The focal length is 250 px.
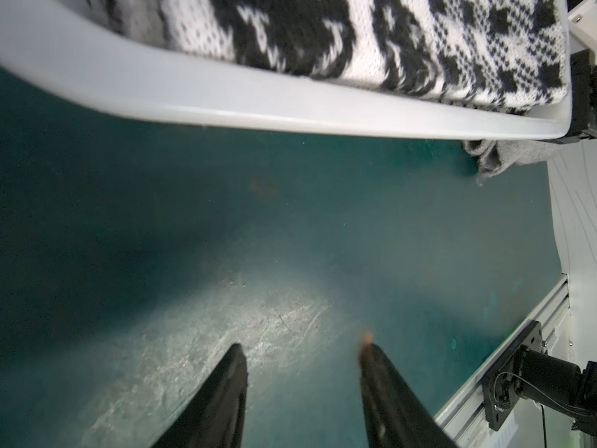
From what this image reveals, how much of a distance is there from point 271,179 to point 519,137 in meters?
0.157

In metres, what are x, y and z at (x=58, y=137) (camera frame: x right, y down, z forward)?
(-0.112, -0.038, 0.120)

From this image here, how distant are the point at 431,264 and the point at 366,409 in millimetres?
221

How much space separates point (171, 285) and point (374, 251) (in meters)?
0.162

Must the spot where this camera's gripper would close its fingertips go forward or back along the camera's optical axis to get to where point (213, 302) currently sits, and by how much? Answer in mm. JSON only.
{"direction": "forward", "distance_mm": 58}

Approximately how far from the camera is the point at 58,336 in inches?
4.73

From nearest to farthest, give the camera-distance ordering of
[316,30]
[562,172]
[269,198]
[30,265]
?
[316,30]
[30,265]
[269,198]
[562,172]

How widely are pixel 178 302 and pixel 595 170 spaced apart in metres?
0.717

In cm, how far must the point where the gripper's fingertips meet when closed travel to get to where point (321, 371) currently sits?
11.5

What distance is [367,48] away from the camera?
10.7 centimetres

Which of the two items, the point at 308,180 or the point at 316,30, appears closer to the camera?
the point at 316,30

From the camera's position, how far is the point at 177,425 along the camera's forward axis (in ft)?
0.219

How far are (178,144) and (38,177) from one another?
61mm

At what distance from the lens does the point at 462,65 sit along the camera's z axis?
158mm

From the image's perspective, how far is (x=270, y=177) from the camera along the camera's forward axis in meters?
0.173

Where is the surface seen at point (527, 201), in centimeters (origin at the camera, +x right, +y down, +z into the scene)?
(39.0, -3.6, 41.3)

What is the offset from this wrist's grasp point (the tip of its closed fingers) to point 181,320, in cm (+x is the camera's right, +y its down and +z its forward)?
(-7.0, 0.2, 5.0)

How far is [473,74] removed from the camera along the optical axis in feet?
0.537

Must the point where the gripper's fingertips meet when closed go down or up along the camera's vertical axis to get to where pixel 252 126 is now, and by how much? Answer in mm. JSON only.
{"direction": "up", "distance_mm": 72}

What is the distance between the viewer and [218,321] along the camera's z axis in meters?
0.156

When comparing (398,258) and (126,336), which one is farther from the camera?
(398,258)

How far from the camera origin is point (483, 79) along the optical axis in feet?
0.557

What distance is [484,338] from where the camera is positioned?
1.087 ft

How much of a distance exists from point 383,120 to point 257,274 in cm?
11.9

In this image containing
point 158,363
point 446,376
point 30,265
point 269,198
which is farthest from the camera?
point 446,376

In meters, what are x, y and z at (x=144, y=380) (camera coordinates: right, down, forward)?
(-0.081, 0.078, 0.137)

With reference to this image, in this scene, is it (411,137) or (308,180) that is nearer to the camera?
(411,137)
